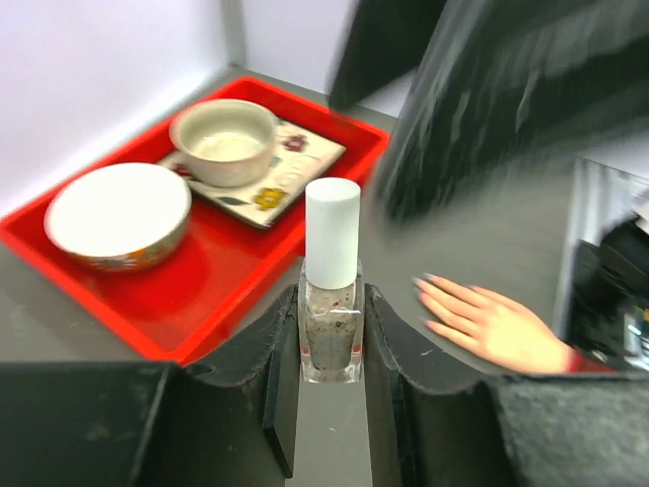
The vertical direction in the picture that takes the flowered plate at (305,154) to the bottle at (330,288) is down.
Which way the tray at (174,309) moves to reach the bottle, left or right in the image: right.
The photo shows the tray at (174,309), relative to the white cap at (332,197), on the left.
Vertical direction of the white cap at (332,197) from the tray at (174,309) in the frame: up
Pushing the flowered plate at (305,154) to the white cap at (332,197) moves it, in depth from the camera, closer
The depth of the tray at (174,309) relative to the bottle, from the camera's perspective: farther.
If the tray at (174,309) were picked up and set down at the flowered plate at (305,154), it would have traveled across the image to the right.
